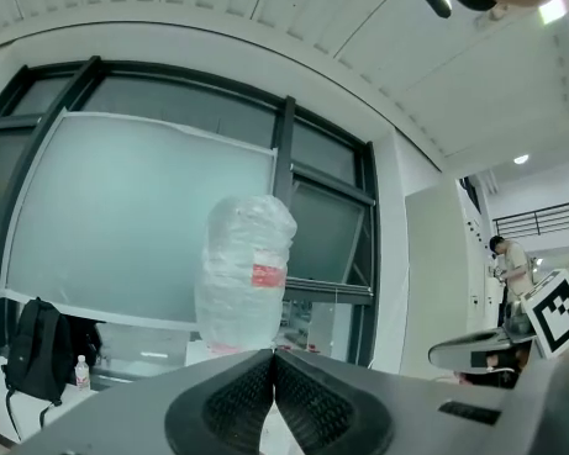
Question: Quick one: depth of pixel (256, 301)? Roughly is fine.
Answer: 43 cm

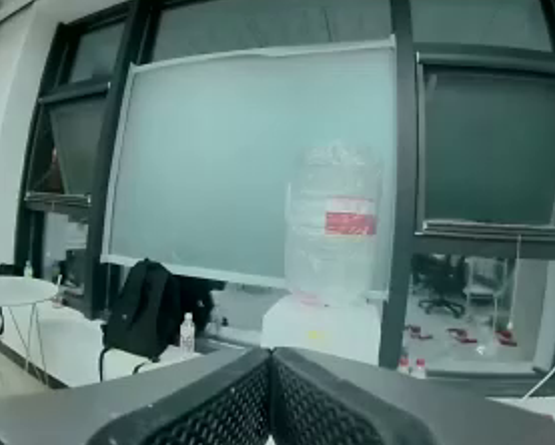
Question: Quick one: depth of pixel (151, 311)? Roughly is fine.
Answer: 138 cm

